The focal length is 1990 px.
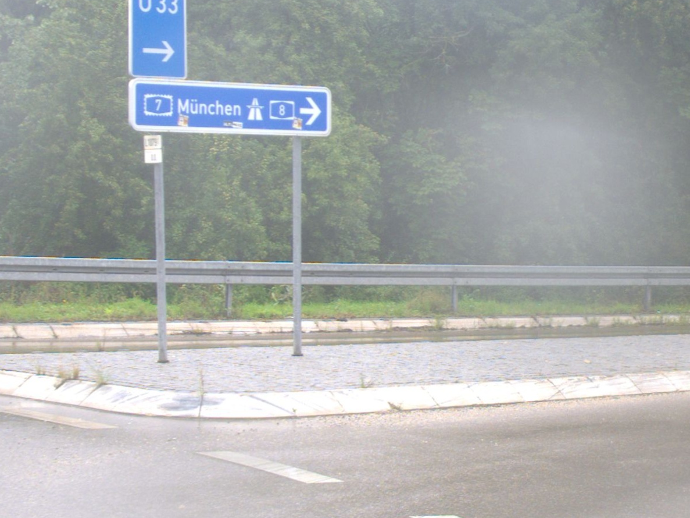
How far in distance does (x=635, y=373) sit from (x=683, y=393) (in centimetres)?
60

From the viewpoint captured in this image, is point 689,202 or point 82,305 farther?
point 689,202

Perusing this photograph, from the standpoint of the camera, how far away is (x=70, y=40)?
693 inches

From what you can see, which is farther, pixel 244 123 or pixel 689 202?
pixel 689 202

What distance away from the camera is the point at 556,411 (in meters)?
16.2

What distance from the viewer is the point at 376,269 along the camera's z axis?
710 inches

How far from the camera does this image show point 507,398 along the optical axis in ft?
54.0

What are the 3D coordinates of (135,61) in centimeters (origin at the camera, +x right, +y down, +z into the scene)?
(-185, -173, 1759)

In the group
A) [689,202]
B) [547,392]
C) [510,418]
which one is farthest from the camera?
[689,202]

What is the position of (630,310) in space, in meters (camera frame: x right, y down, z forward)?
(4.51, 0.80, 31.46)

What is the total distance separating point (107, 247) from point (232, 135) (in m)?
1.51

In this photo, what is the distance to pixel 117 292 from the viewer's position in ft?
58.0

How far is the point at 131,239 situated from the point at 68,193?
2.26 ft

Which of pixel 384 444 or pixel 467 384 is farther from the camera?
pixel 384 444

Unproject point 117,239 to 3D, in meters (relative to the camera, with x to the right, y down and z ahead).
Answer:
(-2.02, -0.17, 17.71)

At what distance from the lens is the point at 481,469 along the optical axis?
1829 cm

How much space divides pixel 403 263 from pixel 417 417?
315cm

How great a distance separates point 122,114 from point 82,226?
105 cm

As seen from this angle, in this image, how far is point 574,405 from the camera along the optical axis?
16.8m

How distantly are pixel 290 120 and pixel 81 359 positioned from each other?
2.91 m

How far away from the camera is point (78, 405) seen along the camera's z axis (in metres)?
17.5

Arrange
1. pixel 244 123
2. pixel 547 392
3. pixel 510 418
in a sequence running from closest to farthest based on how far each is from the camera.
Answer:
pixel 510 418 → pixel 547 392 → pixel 244 123

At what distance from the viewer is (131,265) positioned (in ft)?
58.4
